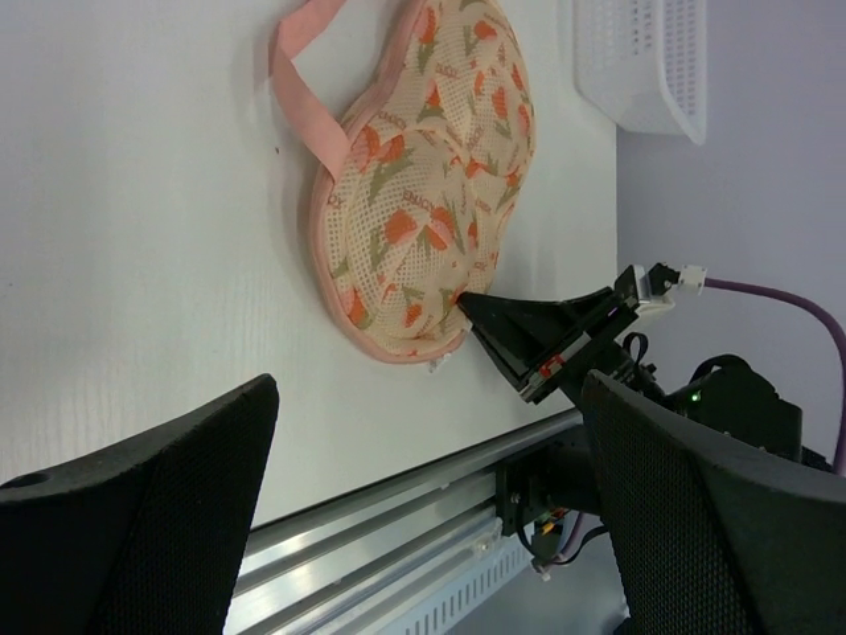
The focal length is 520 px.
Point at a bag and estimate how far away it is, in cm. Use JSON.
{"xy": [427, 159], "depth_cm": 33.7}
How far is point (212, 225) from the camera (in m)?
0.258
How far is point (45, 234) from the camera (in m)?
0.203
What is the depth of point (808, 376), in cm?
64.7
